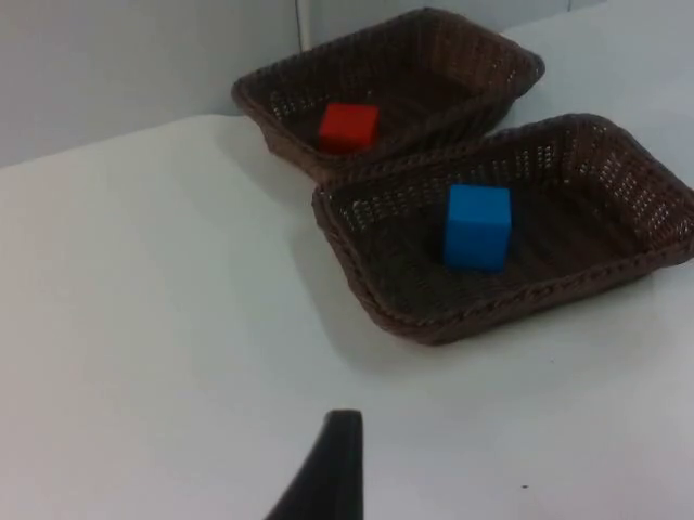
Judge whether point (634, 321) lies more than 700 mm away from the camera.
Nope.

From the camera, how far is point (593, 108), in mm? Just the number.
754

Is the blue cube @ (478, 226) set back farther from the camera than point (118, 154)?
Nope.

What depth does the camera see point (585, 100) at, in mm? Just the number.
768

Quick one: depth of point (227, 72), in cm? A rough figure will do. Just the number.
75

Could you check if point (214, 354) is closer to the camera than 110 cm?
Yep.

